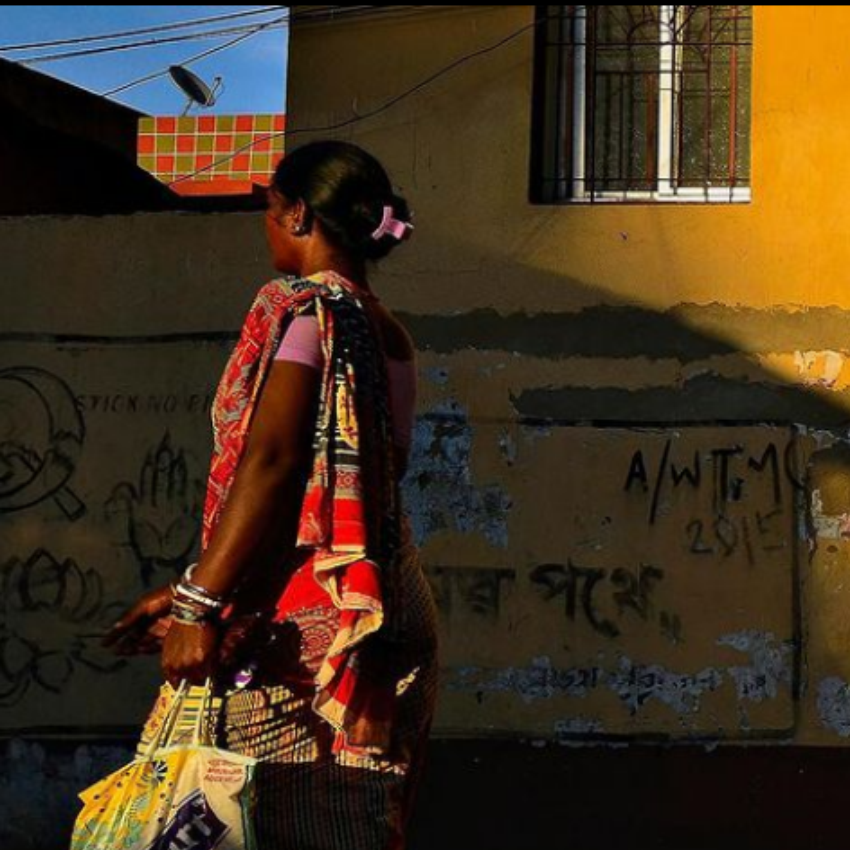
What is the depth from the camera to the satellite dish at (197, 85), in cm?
1040.6
